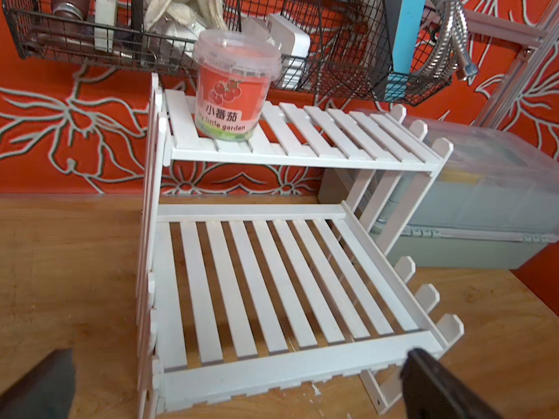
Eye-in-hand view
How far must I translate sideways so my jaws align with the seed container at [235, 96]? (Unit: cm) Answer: right 0.1
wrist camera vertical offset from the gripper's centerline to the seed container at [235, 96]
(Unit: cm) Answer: up 2.7
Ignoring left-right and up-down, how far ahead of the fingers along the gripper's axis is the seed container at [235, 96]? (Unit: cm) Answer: 18.7
